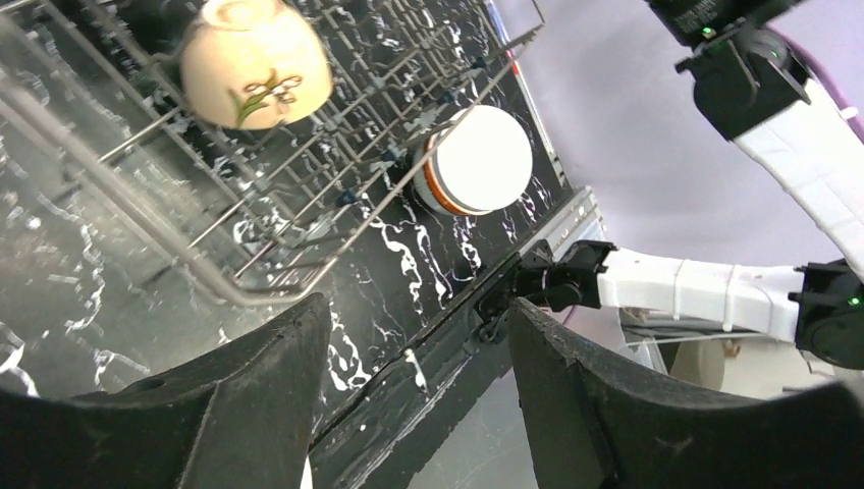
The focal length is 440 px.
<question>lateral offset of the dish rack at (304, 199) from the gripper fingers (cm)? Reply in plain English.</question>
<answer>12.4 centimetres left, more or less.</answer>
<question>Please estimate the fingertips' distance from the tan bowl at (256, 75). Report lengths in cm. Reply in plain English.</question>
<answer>24.4 centimetres, roughly.</answer>
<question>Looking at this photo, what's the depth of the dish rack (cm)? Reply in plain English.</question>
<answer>Somewhere near 46.3 centimetres.</answer>
